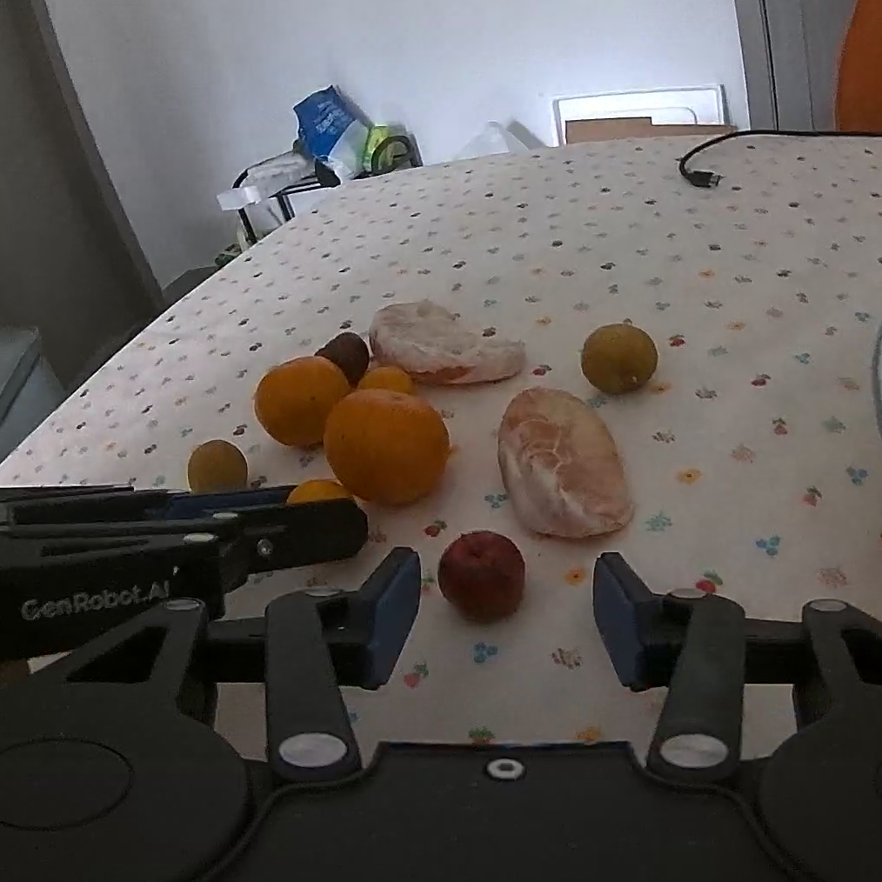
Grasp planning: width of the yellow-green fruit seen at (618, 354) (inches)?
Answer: 1.1 in.
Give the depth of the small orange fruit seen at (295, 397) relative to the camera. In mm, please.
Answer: 245 mm.
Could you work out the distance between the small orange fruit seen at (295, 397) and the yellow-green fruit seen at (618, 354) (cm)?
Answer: 12.5 cm.
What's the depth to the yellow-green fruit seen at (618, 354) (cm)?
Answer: 23.2 cm.
